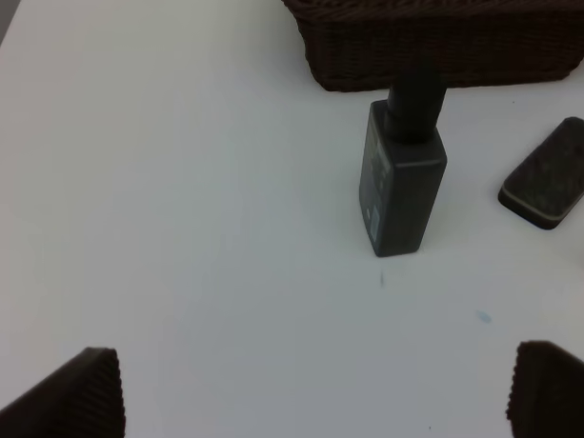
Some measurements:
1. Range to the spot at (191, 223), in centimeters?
It's about 43.2 centimeters away.
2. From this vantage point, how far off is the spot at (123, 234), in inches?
16.7 inches or so.
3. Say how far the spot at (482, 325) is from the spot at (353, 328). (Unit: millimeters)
It comes to 86 millimeters.
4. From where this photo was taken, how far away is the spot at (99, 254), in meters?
I'd say 0.415 meters.
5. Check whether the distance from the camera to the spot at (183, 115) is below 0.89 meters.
yes
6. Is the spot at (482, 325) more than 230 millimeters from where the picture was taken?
yes
